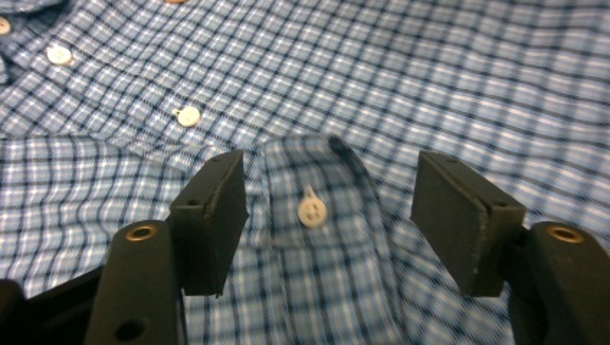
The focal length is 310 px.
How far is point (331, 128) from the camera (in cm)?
13.2
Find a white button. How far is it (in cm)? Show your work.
Position in the image: (311, 212)
Edges: (312, 190), (312, 227)
Size in the image = 227 - 190 = 37 px
Actual size ~ 1.3 cm
Distance from the camera = focal length * actual size / size in the image = 310 * 1.3 / 37 = 10.9 cm
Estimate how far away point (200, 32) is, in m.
0.162
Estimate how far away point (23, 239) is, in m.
0.131
